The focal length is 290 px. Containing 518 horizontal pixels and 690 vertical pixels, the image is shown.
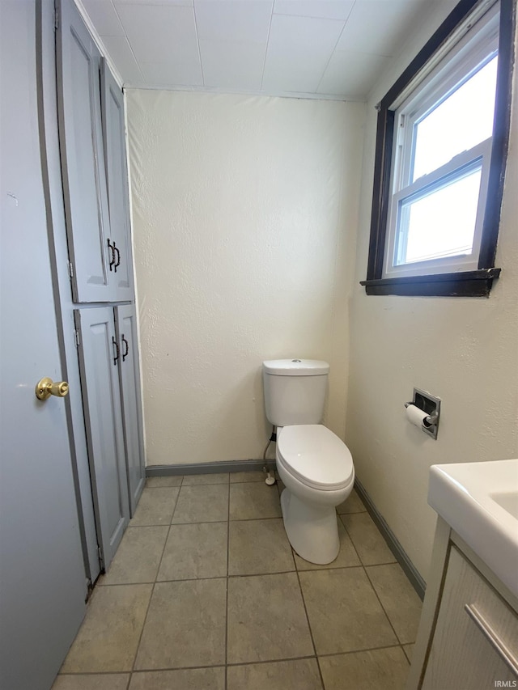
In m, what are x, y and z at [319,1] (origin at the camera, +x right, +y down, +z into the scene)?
(0.22, -1.26, 1.06)

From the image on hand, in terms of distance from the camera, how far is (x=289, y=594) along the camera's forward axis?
115 cm

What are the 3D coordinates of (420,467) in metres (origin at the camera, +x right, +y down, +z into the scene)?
(0.64, 0.49, 1.14)

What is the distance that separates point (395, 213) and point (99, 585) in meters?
2.12

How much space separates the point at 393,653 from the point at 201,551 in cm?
81

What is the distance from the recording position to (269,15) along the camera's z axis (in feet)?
3.63

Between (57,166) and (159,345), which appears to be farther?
(159,345)

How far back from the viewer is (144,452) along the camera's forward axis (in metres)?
1.82

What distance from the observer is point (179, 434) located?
1834 millimetres

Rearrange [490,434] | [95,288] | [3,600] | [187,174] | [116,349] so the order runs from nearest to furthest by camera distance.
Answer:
[3,600], [490,434], [95,288], [116,349], [187,174]

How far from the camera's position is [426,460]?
3.64 feet

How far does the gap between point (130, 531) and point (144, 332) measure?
1.04 metres

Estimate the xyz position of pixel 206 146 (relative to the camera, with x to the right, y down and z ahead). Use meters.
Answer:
(-0.28, -1.08, 1.56)

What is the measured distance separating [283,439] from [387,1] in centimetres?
179

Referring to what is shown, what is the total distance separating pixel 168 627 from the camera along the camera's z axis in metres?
1.03

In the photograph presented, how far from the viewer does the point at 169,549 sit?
1.34 meters

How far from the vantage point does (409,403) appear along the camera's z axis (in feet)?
3.85

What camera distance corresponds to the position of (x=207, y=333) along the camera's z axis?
173 cm

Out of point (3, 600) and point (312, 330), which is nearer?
point (3, 600)

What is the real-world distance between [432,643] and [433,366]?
0.77 meters

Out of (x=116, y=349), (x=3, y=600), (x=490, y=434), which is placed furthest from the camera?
(x=116, y=349)

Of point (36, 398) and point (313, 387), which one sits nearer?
point (36, 398)

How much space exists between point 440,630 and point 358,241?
5.41 ft
